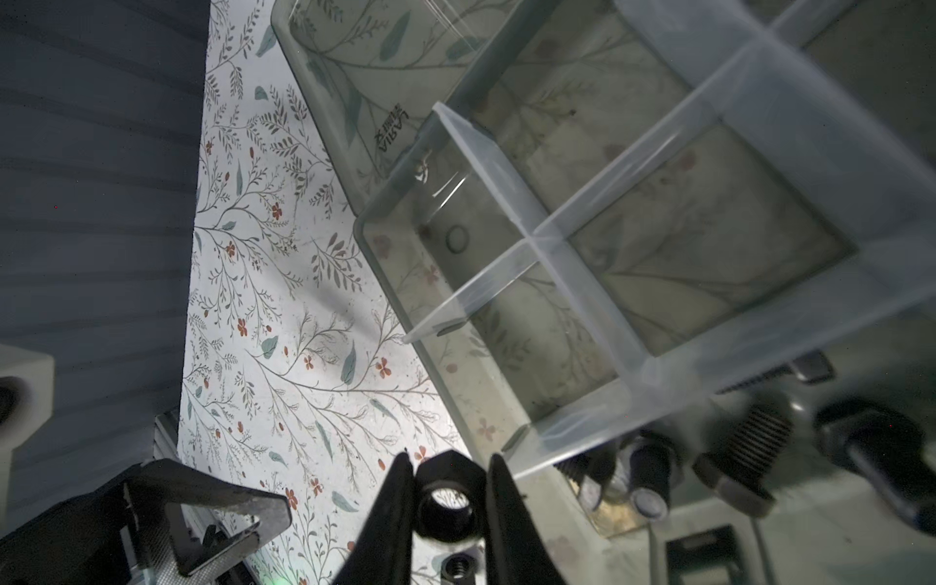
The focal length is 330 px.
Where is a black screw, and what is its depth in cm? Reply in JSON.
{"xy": [732, 472], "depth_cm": 11.8}
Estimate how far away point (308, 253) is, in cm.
27.1
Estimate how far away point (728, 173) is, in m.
0.127
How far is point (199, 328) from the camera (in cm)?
38.9
